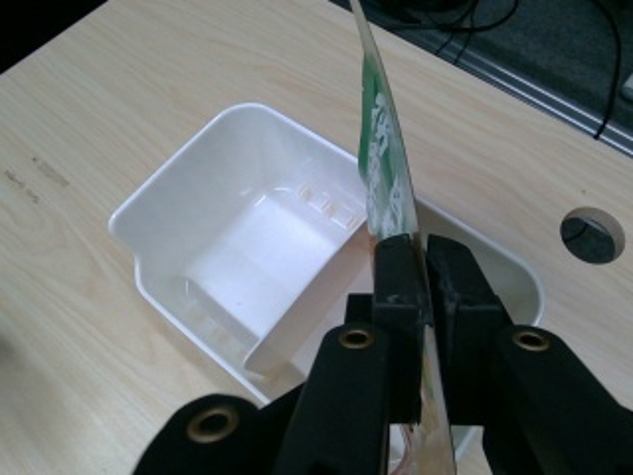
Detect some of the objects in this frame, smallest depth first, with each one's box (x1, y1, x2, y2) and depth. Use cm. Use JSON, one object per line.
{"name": "white plastic bin", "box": [109, 103, 544, 402], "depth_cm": 34.4}
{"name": "black cable", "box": [384, 0, 518, 34], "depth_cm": 137.0}

